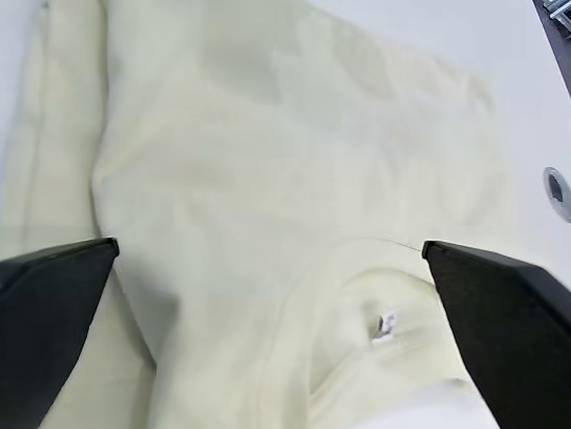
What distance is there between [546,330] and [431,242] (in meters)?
0.044

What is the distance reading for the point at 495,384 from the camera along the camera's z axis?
0.224ft

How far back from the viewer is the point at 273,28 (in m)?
0.182

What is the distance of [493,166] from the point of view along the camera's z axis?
0.891 ft

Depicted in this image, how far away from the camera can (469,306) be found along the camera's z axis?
0.258 feet

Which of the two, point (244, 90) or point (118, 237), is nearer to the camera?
point (118, 237)

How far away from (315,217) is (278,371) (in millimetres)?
74

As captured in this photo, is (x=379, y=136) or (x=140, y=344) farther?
(x=379, y=136)

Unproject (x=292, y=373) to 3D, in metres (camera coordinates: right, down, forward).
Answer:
(0.003, 0.067, 0.132)

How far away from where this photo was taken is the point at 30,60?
116mm

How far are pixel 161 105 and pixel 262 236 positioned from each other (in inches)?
2.74

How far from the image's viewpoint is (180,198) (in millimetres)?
126

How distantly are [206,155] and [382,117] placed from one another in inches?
5.08

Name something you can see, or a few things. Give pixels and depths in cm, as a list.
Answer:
- folded shirt [254, 167]: 14.9 cm

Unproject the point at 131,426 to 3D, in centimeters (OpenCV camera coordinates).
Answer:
(-5.1, 7.0, 10.1)

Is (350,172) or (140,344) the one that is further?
(350,172)

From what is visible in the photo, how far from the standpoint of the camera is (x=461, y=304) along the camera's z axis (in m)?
0.082

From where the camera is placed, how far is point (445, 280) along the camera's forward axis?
0.090m
